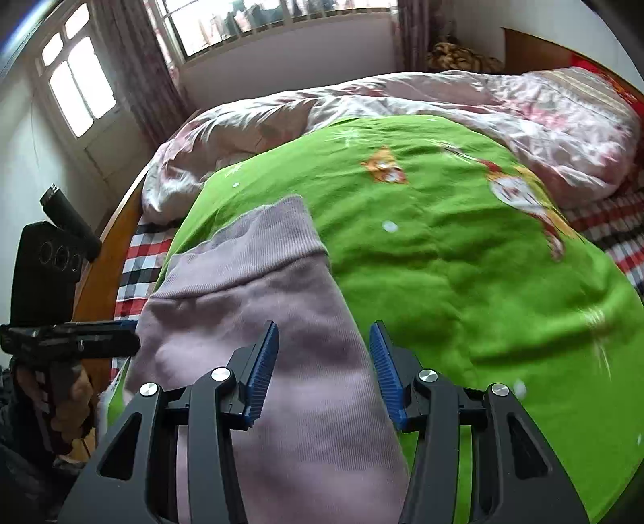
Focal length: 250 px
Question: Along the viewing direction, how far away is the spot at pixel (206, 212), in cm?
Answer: around 26.7 cm

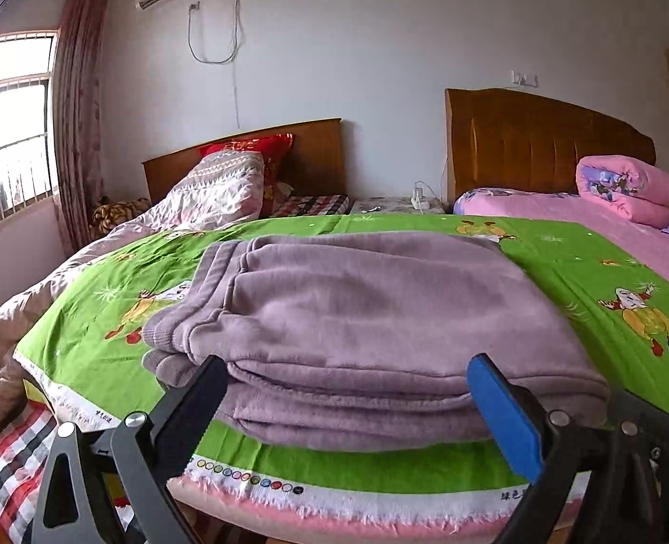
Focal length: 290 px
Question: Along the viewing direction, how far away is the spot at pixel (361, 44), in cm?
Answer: around 135.0 cm

